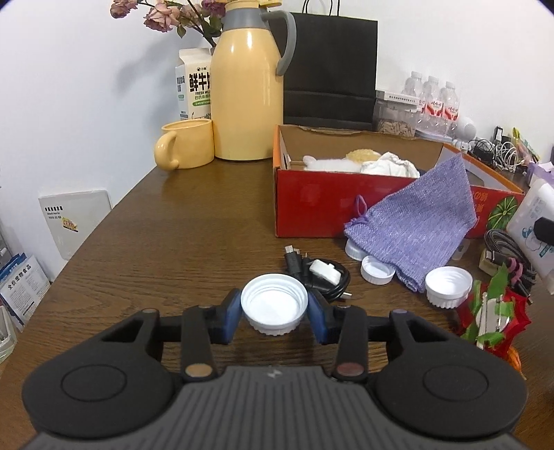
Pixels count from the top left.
Question: Does the camera see the brown table located at 166,222 from a shorter distance than the white ribbed cap located at 274,304? (Y/N)
Answer: N

Question: please estimate depth for the spot at 133,271
Answer: 21 centimeters

Question: Find the distance between the purple knitted pouch located at 419,222 and the camera.
Answer: 23 centimeters

Question: Compute the depth difference, the spot at 76,108 minus the spot at 417,142.
Answer: 18 centimeters

Question: What depth does the camera see the spot at 116,106 at?
Answer: 61 centimeters

Question: Please identify which of the spot at 232,278 and the spot at 457,103 is nearest the camera.
Answer: the spot at 232,278

Question: Estimate how far from the lens the spot at 199,216 is.
Answer: 29 centimeters

